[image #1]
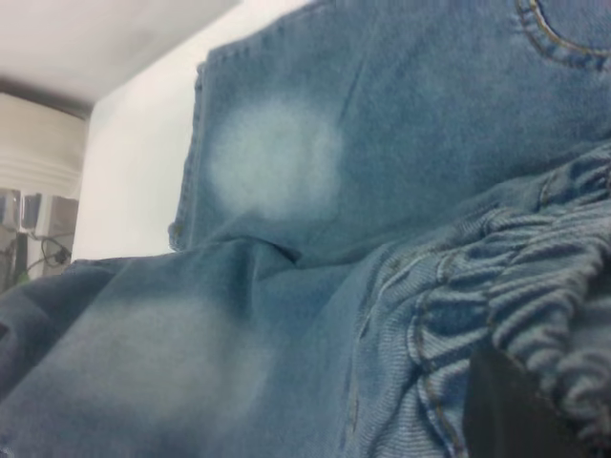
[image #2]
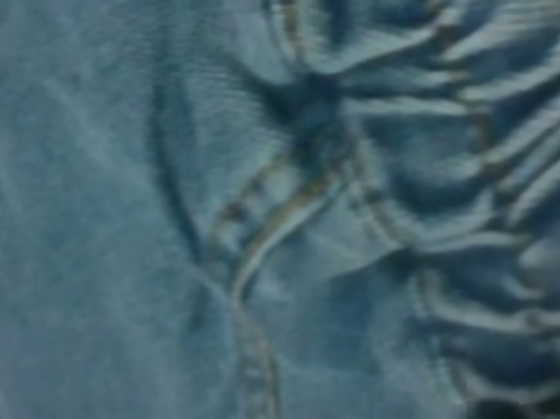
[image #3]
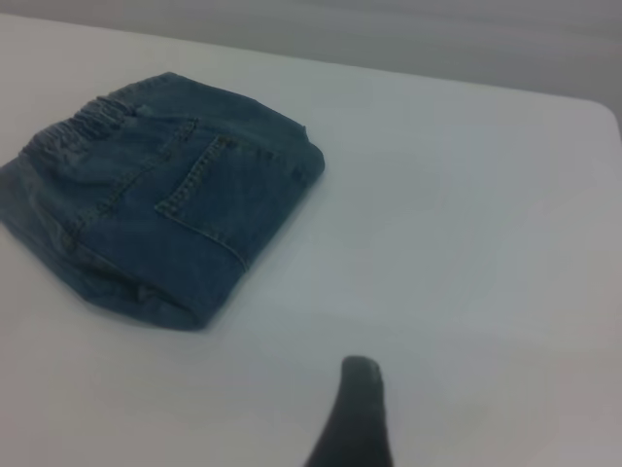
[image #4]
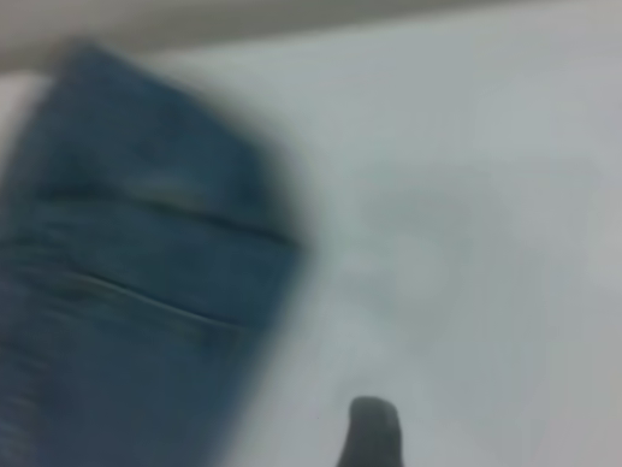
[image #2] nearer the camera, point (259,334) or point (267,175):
Point (267,175)
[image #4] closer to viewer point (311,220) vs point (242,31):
Point (311,220)
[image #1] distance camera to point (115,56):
33.0 in
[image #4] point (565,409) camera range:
11.2 in
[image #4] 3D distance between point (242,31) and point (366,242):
6.3 in
